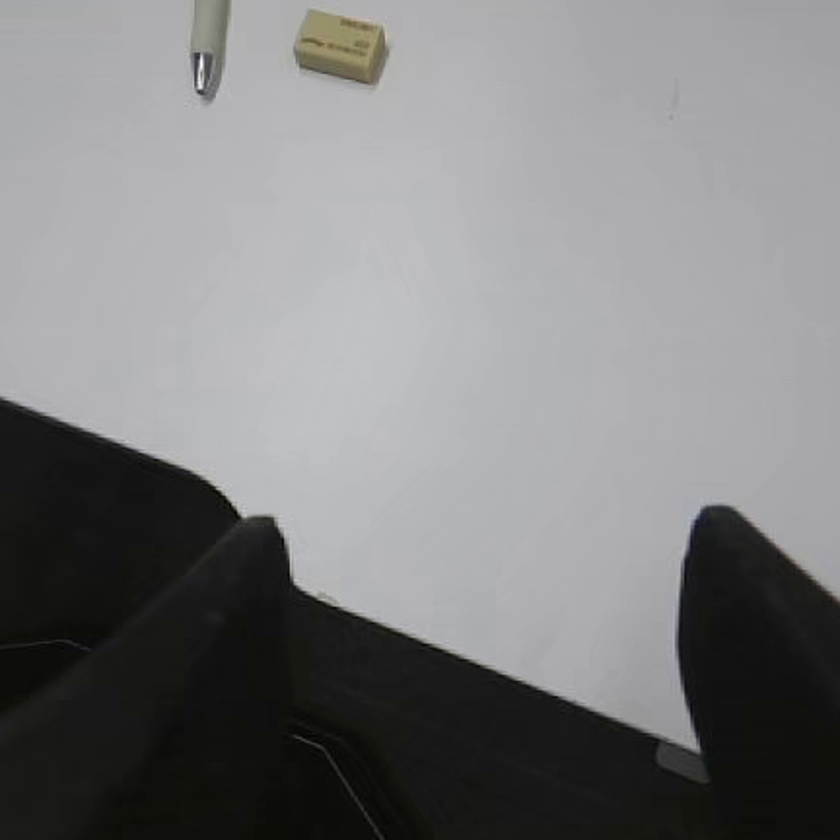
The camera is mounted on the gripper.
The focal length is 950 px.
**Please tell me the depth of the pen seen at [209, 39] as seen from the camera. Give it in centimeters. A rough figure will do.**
I'd estimate 39 cm.

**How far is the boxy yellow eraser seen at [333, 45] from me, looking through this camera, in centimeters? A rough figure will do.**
It's about 38 cm away.

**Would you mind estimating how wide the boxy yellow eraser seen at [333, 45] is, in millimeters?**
It measures about 23 mm.

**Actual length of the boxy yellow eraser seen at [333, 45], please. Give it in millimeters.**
I'd put the boxy yellow eraser seen at [333, 45] at 35 mm.

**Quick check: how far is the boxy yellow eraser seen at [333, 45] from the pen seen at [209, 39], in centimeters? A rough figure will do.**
Around 5 cm.

